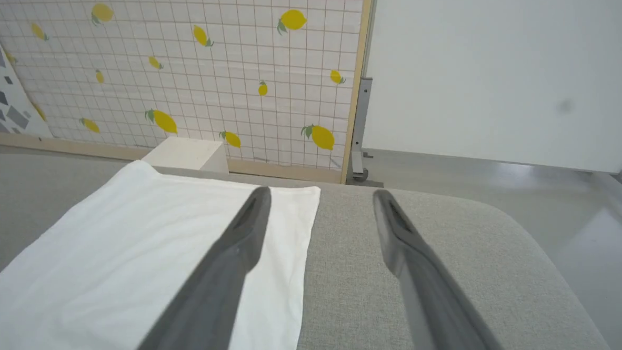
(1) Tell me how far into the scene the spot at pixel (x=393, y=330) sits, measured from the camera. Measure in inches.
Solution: 9.9 in
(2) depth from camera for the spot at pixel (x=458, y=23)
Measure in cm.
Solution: 80.5 cm
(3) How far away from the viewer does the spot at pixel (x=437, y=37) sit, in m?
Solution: 0.836 m
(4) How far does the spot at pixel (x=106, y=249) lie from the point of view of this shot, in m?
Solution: 0.307 m
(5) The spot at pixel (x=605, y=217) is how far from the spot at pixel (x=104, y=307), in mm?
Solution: 1487 mm
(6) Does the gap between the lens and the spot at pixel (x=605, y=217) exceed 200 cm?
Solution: No
